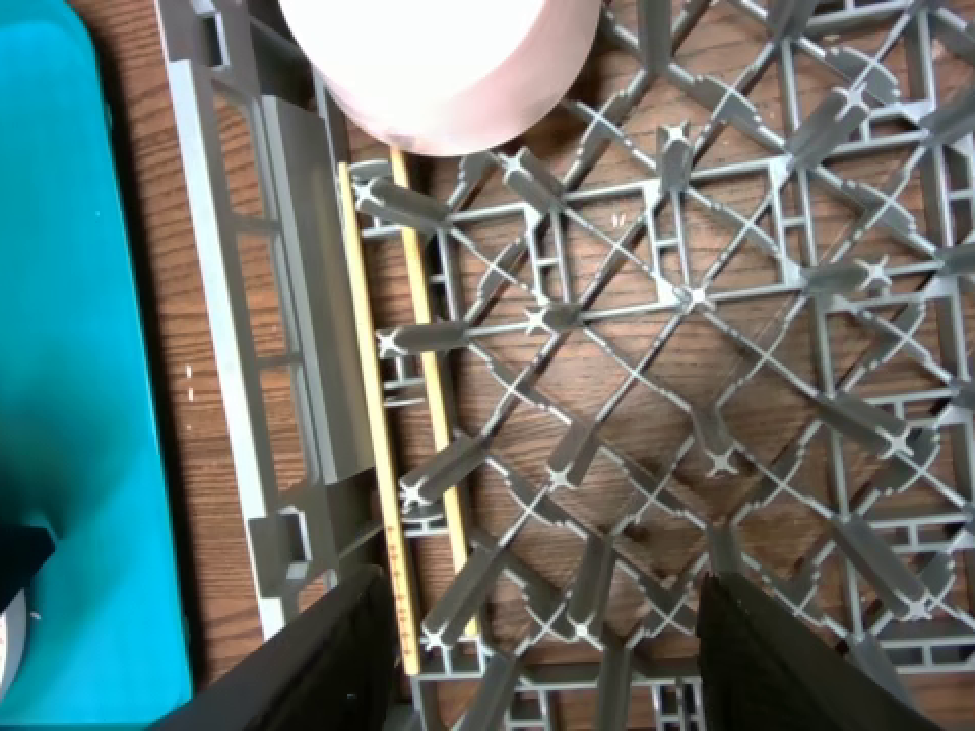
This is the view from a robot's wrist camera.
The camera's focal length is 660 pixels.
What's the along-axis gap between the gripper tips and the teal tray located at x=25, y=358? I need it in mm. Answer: Roughly 254 mm.
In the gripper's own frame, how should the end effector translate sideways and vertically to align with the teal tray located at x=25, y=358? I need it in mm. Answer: Left by 288 mm, down by 76 mm.
